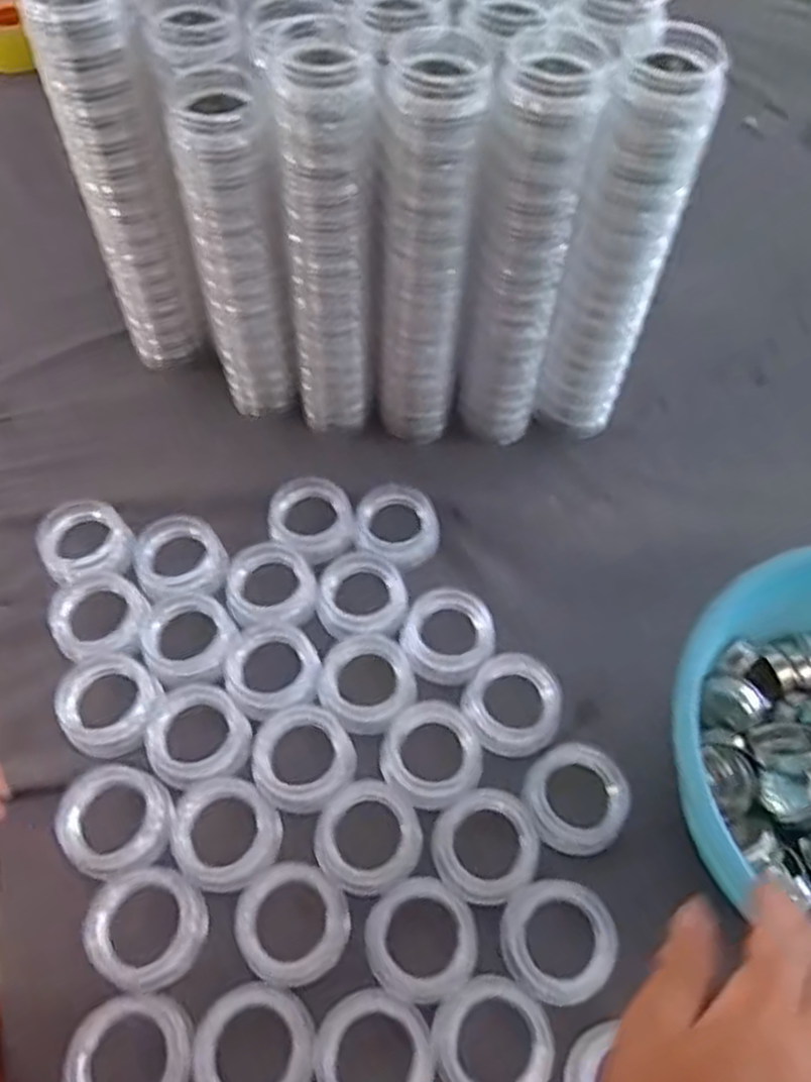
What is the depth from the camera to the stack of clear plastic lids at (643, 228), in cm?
59.2
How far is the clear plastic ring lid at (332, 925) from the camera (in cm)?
47.1
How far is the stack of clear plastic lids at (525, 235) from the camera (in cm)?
58.8
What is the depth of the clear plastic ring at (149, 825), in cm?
49.9
